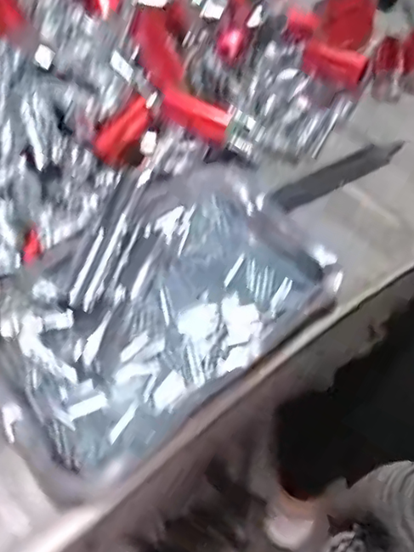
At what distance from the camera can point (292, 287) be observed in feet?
1.46

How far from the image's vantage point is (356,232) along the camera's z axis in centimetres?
48.1

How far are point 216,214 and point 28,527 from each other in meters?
0.28

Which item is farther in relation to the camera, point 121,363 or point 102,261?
point 102,261

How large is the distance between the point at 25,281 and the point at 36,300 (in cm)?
1.8

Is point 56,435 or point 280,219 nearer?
point 56,435

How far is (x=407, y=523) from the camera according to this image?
386 mm

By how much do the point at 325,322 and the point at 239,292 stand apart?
0.235ft

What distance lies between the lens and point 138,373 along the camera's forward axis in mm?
407

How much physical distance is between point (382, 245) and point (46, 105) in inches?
11.85

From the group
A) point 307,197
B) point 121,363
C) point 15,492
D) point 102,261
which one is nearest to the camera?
point 15,492

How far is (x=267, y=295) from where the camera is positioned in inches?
17.54

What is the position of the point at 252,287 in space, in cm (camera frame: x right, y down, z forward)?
(3.6, 0.9, 44.9)

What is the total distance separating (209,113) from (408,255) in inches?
8.09

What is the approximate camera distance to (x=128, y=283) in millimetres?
447

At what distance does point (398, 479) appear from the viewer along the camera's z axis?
1.337 feet

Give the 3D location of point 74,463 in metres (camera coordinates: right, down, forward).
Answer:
(-0.087, 0.124, 0.367)

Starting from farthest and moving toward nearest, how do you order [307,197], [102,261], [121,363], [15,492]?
1. [307,197]
2. [102,261]
3. [121,363]
4. [15,492]

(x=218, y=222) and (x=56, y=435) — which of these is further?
(x=218, y=222)

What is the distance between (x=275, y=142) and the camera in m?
0.53

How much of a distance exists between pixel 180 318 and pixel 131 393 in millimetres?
72

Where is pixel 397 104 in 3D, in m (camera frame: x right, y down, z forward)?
(0.192, -0.173, 0.574)

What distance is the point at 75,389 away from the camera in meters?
0.40
